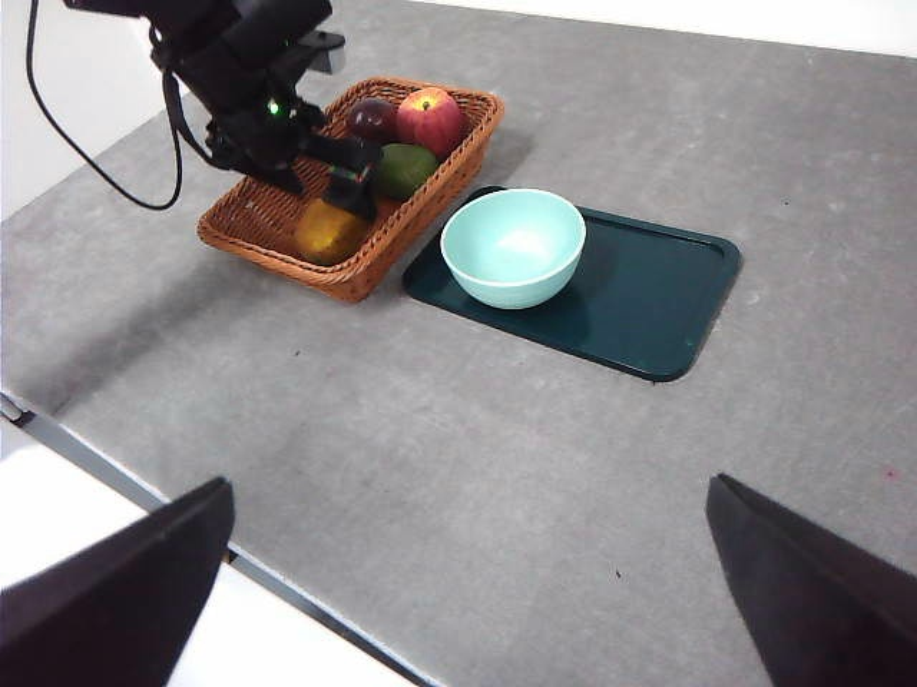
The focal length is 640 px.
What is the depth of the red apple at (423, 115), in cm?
64.0
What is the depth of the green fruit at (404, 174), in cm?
61.8
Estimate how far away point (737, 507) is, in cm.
11.0
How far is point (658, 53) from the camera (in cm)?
79.0
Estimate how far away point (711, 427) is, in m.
0.459
